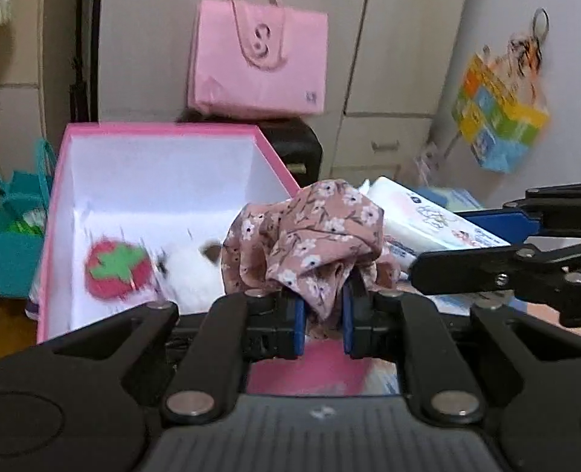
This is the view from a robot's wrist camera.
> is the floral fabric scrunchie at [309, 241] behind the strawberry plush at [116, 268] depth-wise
Nope.
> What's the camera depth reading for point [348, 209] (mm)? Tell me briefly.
From the lens, point [348, 209] is about 126 mm away.
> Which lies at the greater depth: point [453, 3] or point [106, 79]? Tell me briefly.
From the camera's viewpoint, the farther of point [453, 3] and point [106, 79] is point [453, 3].
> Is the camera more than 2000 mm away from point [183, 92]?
Nope.
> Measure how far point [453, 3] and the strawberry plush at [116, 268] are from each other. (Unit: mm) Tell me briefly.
The segment joining point [453, 3] and the strawberry plush at [116, 268] has a length of 1242 mm.
